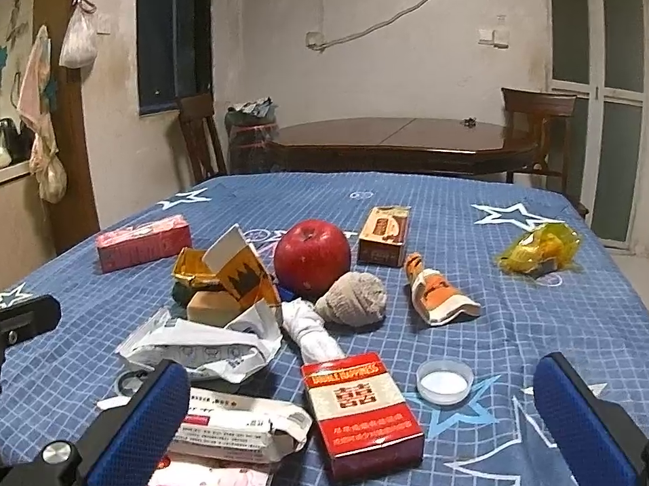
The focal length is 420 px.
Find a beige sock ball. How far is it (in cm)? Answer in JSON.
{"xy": [353, 299], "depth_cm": 36.0}
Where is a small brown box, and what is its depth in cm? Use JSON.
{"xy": [385, 234], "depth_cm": 51.1}
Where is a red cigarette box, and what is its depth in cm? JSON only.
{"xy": [363, 414], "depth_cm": 24.6}
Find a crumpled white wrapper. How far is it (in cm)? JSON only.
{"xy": [204, 350], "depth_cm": 28.9}
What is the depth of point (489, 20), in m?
2.051
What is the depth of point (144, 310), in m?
0.393
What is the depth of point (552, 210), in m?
0.684
